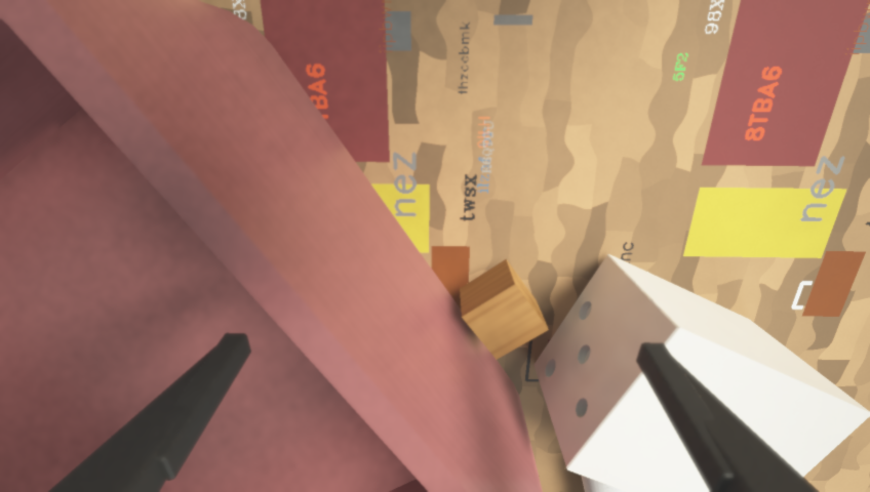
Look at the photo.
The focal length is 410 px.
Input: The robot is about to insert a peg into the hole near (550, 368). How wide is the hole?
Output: 8mm
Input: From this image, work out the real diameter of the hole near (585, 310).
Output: 9mm
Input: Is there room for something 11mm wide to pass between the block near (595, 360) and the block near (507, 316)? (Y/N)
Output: Y
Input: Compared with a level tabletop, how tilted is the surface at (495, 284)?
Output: 90 deg
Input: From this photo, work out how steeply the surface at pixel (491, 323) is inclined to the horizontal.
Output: 0 deg
